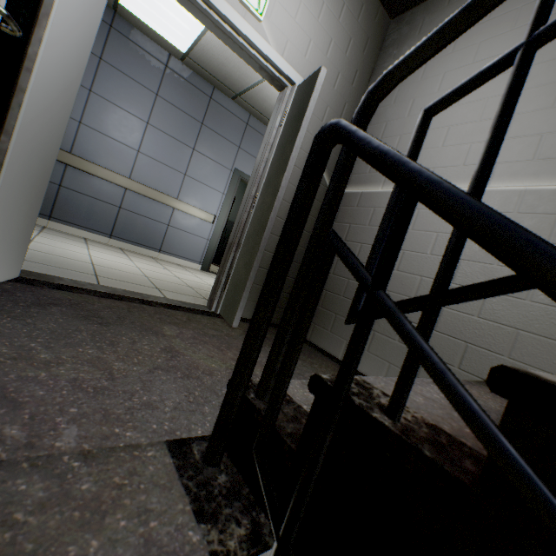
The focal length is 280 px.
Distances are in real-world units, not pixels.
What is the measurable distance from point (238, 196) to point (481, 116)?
8.57 meters

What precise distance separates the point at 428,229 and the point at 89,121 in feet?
16.0

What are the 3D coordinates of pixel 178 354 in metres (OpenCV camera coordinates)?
(-0.48, 0.37, 1.35)

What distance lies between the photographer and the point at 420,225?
6.89 feet

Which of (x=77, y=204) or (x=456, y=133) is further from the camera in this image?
(x=77, y=204)

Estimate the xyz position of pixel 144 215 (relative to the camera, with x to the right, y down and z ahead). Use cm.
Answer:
(-234, -111, 488)

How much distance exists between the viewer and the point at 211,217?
5.54 meters

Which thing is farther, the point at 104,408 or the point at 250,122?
the point at 250,122

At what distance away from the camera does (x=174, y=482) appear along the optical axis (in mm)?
646

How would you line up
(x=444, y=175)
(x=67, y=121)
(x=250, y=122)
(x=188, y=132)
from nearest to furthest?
(x=67, y=121)
(x=444, y=175)
(x=188, y=132)
(x=250, y=122)

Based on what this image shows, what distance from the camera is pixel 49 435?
654mm

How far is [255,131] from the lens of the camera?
18.8 ft

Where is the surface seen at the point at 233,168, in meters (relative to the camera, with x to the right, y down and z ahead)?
(-0.91, -2.21, 5.62)

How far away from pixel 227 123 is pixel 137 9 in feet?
6.36

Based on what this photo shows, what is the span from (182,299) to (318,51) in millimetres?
2517

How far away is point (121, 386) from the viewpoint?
3.08 feet

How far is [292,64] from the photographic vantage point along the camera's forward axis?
92.3 inches

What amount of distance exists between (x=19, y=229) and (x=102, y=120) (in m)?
3.79

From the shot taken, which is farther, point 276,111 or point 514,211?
point 276,111

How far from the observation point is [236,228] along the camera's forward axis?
8.17ft

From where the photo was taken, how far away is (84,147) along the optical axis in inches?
165

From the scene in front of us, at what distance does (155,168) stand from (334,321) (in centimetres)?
418

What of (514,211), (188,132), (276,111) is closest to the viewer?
(514,211)
